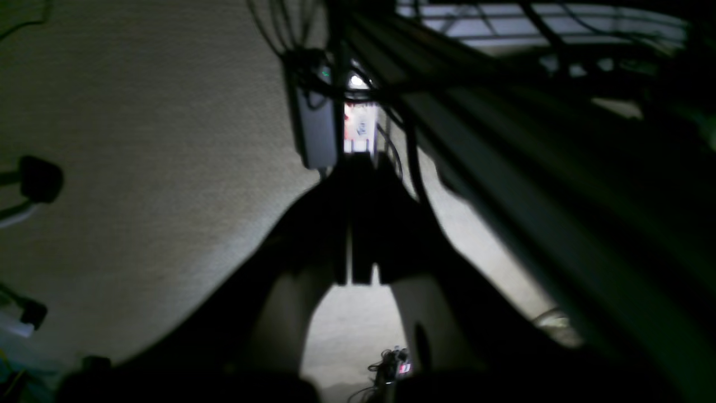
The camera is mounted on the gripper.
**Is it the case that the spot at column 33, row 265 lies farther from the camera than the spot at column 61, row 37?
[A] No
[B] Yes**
[B] Yes

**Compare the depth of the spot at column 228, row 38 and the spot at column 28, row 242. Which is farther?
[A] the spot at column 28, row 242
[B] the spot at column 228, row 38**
[A] the spot at column 28, row 242

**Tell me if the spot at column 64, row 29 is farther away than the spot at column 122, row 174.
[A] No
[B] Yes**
[A] No

